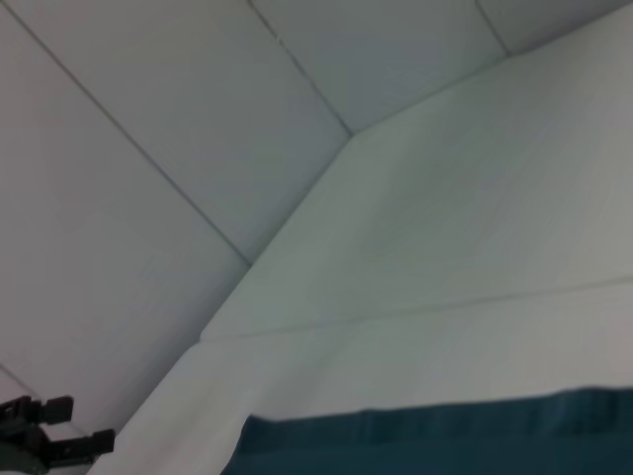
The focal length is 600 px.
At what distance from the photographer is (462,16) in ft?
3.29

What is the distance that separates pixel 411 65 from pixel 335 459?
2.678 feet

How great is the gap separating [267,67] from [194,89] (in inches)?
7.06

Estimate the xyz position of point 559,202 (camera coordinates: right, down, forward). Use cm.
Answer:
(22.5, -3.6, 57.3)

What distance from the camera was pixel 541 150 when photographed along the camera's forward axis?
0.68 m

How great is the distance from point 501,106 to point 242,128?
0.51 metres

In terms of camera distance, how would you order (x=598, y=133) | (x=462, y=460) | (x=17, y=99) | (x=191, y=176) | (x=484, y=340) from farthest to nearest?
(x=191, y=176)
(x=17, y=99)
(x=598, y=133)
(x=484, y=340)
(x=462, y=460)

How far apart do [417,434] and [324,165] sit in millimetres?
859

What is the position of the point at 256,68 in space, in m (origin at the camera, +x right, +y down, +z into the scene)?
(-0.131, -0.343, 1.203)

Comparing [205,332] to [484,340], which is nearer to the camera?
[484,340]

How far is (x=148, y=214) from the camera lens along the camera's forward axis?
101.7cm

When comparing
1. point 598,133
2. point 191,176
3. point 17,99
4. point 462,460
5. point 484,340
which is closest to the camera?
point 462,460

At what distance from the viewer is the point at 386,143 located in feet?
3.59

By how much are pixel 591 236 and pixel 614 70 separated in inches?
12.22

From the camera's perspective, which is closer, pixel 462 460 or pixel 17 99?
pixel 462 460

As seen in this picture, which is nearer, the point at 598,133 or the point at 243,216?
the point at 598,133

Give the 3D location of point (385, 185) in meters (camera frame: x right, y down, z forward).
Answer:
(0.098, -0.085, 0.928)

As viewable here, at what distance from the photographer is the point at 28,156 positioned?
92.7cm

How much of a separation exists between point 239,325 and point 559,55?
60.3 cm

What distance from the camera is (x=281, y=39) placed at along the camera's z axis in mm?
1243

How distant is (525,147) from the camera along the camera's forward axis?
71.0 cm

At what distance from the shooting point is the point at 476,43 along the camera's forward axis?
101.9cm

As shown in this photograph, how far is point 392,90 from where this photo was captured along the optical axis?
1.18 m
